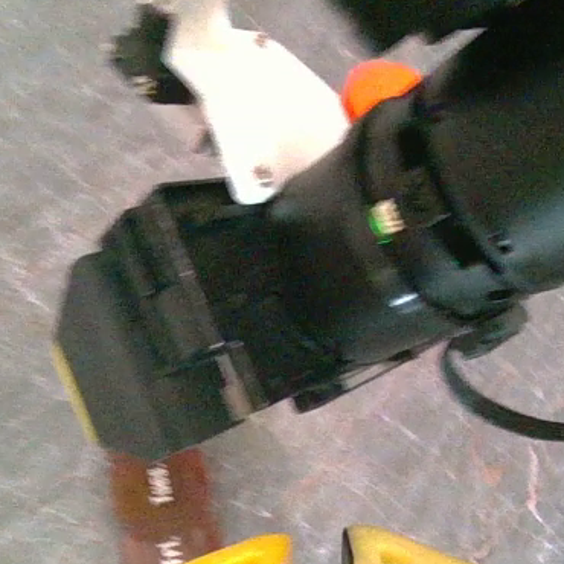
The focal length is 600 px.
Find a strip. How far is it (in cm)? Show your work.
Position in the image: (156, 511)
Edges: (114, 517), (212, 501)
Size in the image = √((212 - 114)² + (517 - 501)²) = 99 px
Actual size ≈ 4.0 cm
Depth = focal length × actual size / size in the image = 600 × 4.0 / 99 = 24.2 cm
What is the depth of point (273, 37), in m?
0.424
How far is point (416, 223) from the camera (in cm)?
12.3
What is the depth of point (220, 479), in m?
0.282
